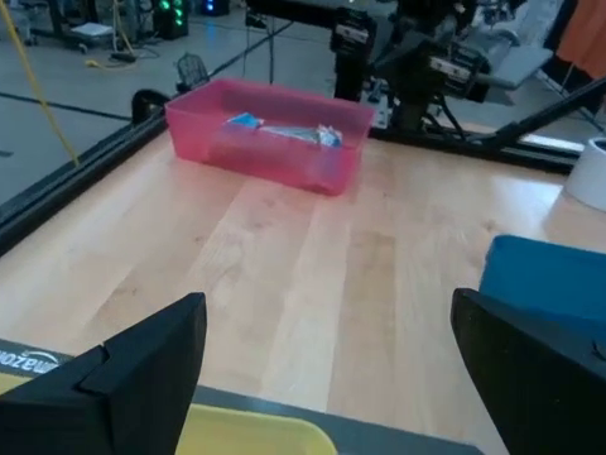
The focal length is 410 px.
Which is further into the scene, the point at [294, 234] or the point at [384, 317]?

The point at [294, 234].

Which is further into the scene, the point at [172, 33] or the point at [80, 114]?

The point at [172, 33].

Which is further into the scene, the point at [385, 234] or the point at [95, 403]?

The point at [385, 234].

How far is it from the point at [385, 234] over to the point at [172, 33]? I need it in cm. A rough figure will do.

Roughly 527 centimetres.

